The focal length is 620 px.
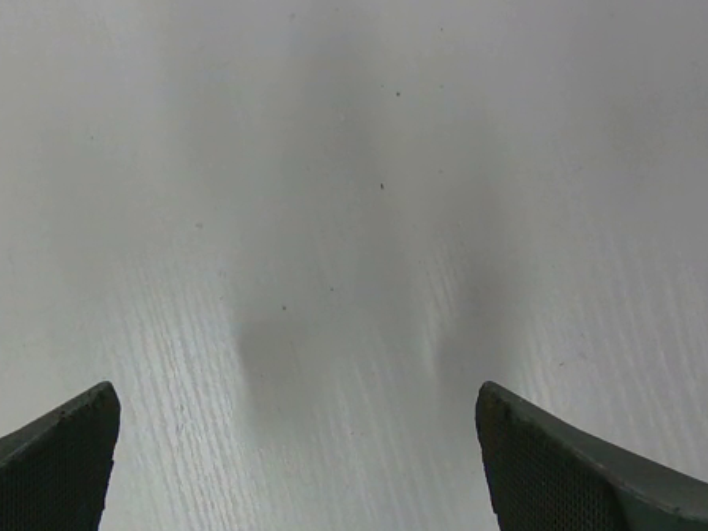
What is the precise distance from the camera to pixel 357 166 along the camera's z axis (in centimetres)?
19.4

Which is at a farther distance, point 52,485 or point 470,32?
point 470,32

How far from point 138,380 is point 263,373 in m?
0.042

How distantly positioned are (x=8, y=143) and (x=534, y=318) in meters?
0.180

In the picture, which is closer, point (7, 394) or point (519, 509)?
point (519, 509)

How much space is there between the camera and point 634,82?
7.46 inches

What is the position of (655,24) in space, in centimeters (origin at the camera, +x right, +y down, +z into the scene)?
(8.6, -6.9, 18.9)

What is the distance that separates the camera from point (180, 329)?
0.196 metres

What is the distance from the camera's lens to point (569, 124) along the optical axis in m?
0.191

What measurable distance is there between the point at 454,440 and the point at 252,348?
70mm

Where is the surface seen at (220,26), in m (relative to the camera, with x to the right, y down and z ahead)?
(-0.042, -0.075, 0.197)

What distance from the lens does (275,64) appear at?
0.195m

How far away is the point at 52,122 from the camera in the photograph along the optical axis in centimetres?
19.9

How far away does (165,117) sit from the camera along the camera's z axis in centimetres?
19.7

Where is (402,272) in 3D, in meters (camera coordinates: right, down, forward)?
(0.015, 0.002, 0.193)

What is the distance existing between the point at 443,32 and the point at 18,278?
158mm

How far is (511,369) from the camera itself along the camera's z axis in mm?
191

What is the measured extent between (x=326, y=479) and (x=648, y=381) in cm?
10.2

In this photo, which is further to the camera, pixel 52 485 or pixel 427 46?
pixel 427 46

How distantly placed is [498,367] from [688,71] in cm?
10.1

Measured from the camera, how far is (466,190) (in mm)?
192
